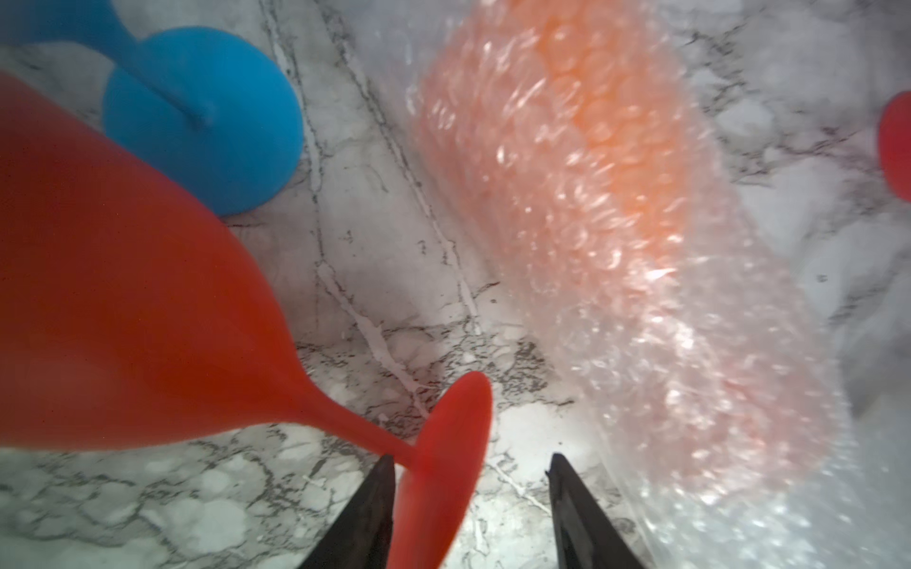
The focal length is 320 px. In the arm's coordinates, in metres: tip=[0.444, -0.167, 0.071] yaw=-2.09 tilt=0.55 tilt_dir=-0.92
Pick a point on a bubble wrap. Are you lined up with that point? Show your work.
Bubble wrap: at (539, 101)
Going straight down, the gripper lands at: (436, 405)
Gap right in the picture ≈ 0.014 m
Gap up in the picture ≈ 0.095 m
Picture right, in the arm's axes = (cos(yaw), sin(yaw)) = (cos(-2.09), sin(-2.09)) = (-0.496, -0.868)
Picture up, in the arm's axes = (-sin(yaw), cos(yaw)) = (0.868, -0.496)
Move = gap right × picture right + gap up × picture up = 0.014 × (-0.496, -0.868) + 0.095 × (0.868, -0.496) = (0.076, -0.059) m
New position = tip + move = (0.444, -0.167) + (0.076, -0.059) = (0.520, -0.226) m
Length of the move = √(0.076² + (-0.059)²) = 0.096 m
Lined up (within 0.02 m)? 0.096 ≥ 0.02, so no
